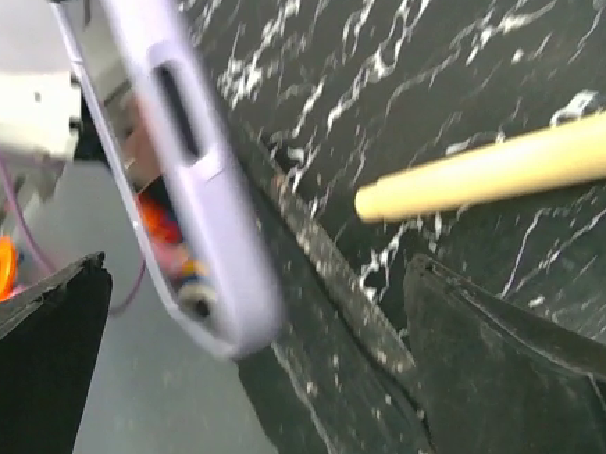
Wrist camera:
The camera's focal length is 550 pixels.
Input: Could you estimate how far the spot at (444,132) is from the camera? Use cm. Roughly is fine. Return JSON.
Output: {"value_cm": 40}
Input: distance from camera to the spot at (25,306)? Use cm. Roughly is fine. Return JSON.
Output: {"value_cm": 10}
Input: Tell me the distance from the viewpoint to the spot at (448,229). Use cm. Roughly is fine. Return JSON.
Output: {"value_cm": 39}
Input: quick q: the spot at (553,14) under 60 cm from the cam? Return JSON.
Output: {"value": true}
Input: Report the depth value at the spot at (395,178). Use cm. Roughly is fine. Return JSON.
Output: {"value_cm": 39}
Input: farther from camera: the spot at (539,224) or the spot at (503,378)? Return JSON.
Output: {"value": "spot at (539,224)"}
